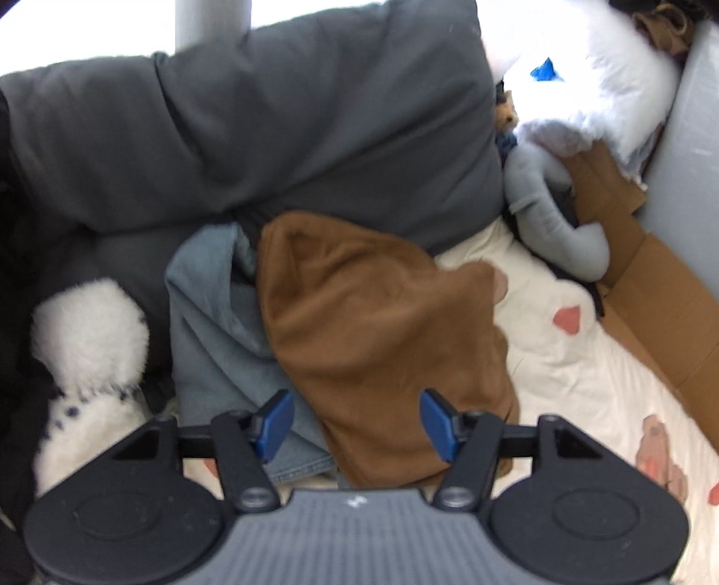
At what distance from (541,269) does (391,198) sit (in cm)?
31.2

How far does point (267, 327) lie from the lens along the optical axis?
12.28 inches

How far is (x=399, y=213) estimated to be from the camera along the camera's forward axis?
48.2 cm

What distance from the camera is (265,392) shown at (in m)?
0.317

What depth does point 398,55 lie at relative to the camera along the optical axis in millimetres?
371

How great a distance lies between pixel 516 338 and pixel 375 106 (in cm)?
39.3

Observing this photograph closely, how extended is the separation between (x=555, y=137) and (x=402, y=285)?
1.733 ft

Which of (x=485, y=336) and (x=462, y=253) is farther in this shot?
(x=462, y=253)

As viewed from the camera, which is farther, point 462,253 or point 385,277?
point 462,253

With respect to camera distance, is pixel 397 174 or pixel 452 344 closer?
pixel 452 344

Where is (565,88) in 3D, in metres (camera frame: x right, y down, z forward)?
(0.433, -0.441, 0.537)

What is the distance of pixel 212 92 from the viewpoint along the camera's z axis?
0.288 m

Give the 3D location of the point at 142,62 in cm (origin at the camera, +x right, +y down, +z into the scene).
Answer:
(-22.4, -24.6, 24.5)

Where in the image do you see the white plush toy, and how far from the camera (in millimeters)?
(84,359), 225 millimeters

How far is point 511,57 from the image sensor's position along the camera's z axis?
1.593ft

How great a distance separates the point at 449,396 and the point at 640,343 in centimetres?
61.3

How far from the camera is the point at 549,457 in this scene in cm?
6.6

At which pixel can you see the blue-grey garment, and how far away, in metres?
(213, 341), 0.311 metres

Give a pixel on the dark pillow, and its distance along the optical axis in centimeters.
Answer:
(276, 130), 33.8 centimeters

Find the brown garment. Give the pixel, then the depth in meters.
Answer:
[379,341], 0.305 meters

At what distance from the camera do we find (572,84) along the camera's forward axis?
548mm
